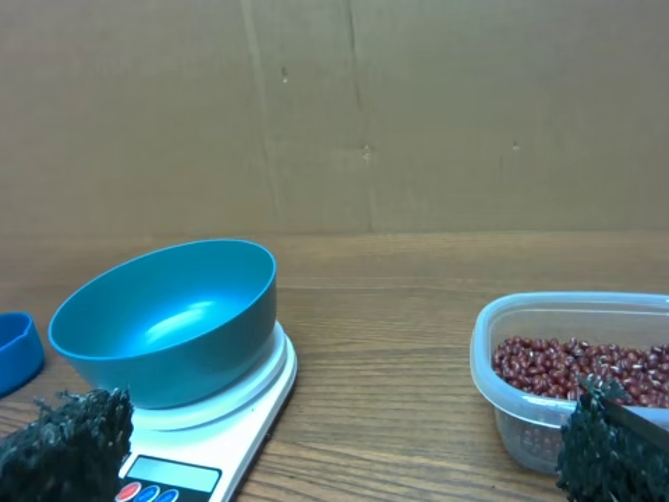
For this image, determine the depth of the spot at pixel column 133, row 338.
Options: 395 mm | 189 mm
395 mm
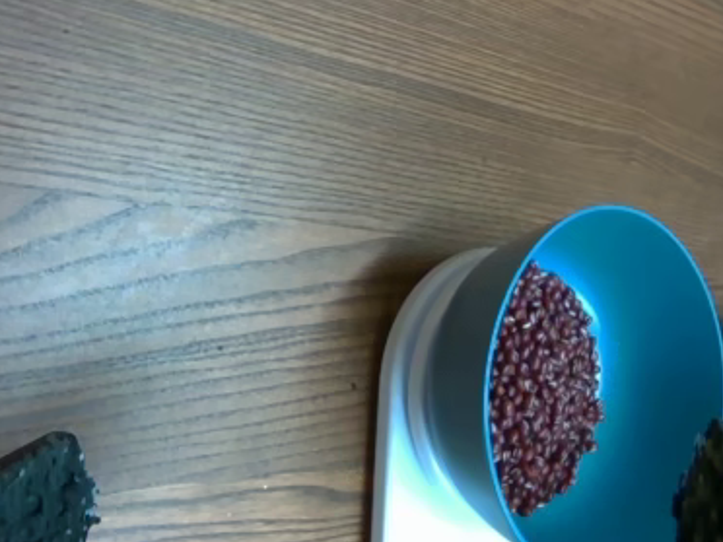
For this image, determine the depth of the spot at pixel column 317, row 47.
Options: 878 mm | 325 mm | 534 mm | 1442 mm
325 mm
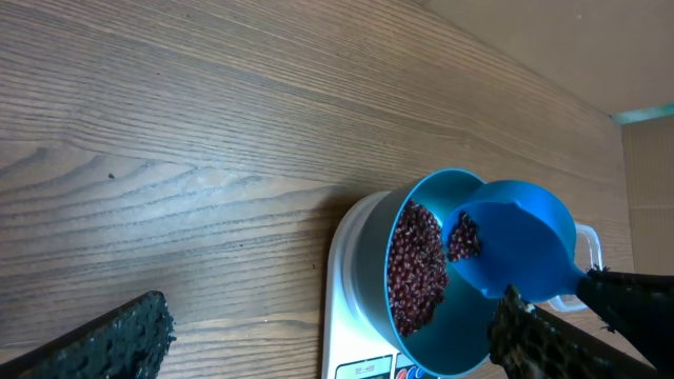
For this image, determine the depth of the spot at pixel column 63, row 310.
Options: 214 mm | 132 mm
214 mm
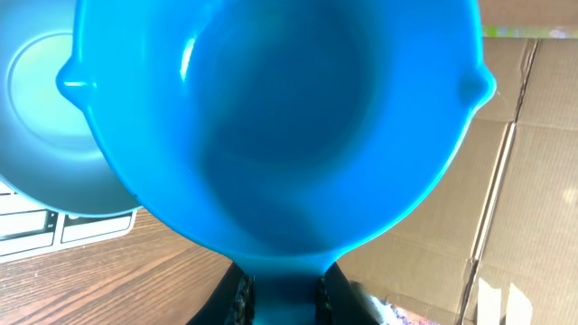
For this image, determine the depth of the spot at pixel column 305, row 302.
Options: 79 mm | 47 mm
79 mm
